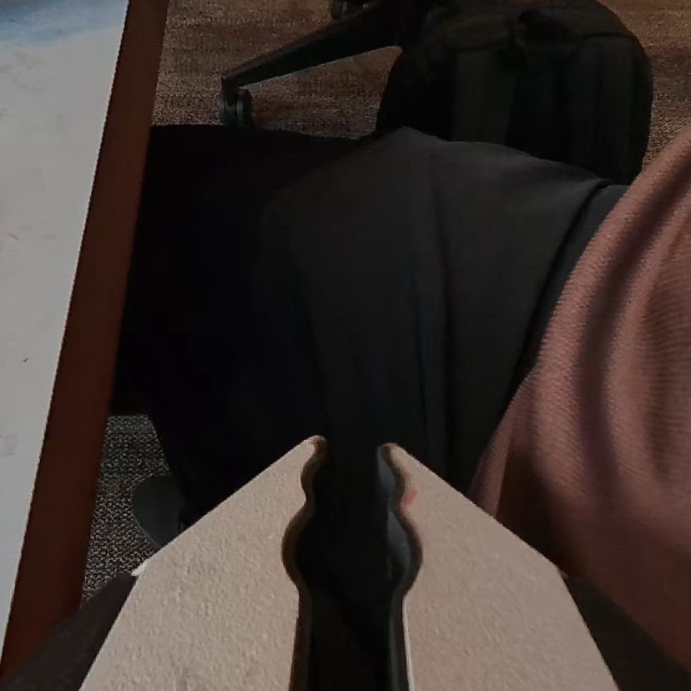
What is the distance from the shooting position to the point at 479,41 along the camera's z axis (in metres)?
0.74

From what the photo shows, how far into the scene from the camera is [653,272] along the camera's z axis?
0.17 meters

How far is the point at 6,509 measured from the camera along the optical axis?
0.13 m

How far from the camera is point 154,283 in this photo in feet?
0.99

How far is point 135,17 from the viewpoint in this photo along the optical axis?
0.25 m

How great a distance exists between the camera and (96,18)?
0.24 metres

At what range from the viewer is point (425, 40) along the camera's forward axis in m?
0.76

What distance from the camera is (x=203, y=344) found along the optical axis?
0.29 m

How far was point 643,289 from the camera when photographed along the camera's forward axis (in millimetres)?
165
